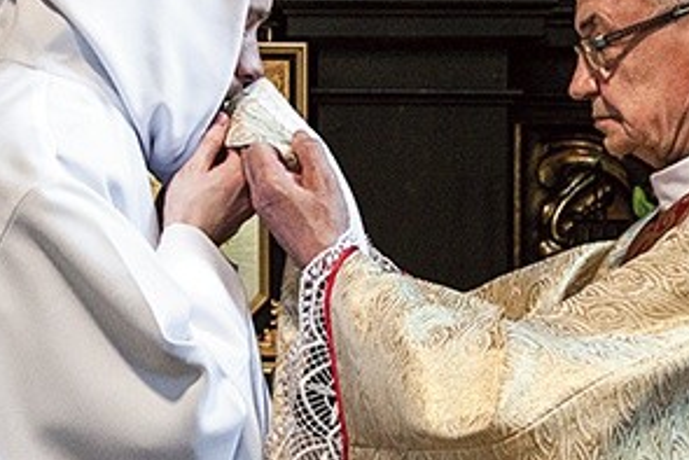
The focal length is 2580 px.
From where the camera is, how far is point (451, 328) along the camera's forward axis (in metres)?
3.00

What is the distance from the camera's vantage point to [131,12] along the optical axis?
291 centimetres

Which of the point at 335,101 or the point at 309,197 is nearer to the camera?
the point at 309,197

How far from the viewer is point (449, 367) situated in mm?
2969

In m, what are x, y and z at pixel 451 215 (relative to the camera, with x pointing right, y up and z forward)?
(0.21, 0.03, 5.01)

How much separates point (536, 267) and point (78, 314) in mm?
1063

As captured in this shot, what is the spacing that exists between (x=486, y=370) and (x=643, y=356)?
18cm

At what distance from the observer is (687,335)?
297 centimetres

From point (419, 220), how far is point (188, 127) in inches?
79.2

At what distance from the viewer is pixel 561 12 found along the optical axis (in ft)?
17.0

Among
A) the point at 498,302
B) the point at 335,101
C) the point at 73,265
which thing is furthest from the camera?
the point at 335,101

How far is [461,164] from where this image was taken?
16.5 feet

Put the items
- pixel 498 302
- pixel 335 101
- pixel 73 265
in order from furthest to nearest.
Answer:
pixel 335 101, pixel 498 302, pixel 73 265

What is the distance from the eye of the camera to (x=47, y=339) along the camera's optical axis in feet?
9.07

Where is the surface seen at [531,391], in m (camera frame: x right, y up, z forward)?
(0.21, -0.18, 2.94)

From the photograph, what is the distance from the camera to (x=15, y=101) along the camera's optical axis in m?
2.86

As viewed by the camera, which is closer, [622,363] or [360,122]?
[622,363]

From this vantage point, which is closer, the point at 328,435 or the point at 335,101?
the point at 328,435

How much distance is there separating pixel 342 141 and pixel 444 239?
28 cm

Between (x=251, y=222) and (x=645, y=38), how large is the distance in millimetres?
1624

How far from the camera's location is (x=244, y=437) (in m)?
2.90

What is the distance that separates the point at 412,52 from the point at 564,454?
2.20 metres

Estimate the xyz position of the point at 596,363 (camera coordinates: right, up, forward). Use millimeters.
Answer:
(289, -152, 2951)
